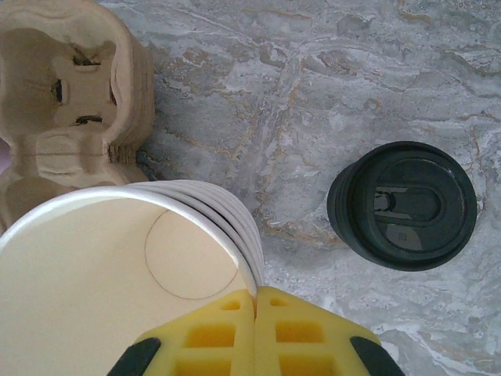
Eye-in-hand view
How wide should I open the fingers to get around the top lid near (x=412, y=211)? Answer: About 8.2 centimetres
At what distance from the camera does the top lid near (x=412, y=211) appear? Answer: About 19.5 centimetres
